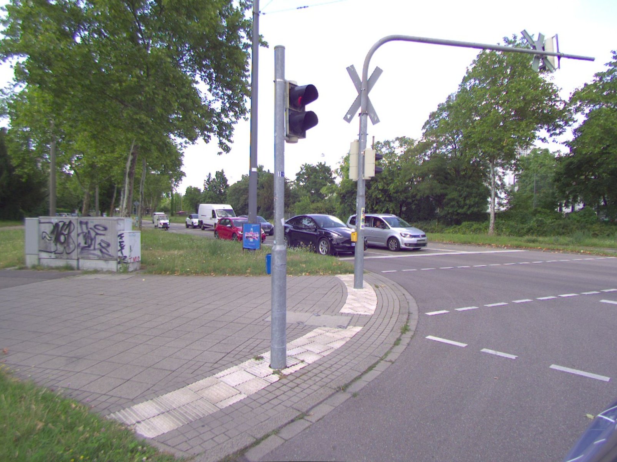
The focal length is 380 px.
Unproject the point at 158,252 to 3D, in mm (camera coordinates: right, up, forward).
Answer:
(-5280, -728, 13372)

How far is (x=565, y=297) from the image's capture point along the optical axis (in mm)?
7394

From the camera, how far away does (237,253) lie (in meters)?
13.1

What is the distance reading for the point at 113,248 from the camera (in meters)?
10.2

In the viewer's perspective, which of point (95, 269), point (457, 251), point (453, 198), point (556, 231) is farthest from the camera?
point (453, 198)

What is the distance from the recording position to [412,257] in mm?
14188

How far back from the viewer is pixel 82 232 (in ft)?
33.9

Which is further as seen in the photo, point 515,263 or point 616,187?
point 616,187

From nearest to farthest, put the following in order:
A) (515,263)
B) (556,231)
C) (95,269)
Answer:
(95,269) < (515,263) < (556,231)

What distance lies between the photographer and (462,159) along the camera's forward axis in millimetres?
33959

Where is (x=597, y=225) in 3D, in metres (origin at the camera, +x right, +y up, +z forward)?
(22.48, 0.43, 30.09)

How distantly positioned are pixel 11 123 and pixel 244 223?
1321 centimetres

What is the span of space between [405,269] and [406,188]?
97.6ft

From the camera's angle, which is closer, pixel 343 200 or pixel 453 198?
pixel 453 198

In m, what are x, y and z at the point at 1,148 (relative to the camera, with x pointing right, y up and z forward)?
(-34.74, 8.99, 42.72)

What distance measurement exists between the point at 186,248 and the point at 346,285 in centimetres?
917

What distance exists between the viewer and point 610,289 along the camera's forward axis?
8217mm

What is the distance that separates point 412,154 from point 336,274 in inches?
1133

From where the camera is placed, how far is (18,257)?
11344mm

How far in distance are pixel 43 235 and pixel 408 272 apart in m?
10.1

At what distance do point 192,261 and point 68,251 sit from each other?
10.7ft

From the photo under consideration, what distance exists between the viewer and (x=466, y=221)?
1347 inches
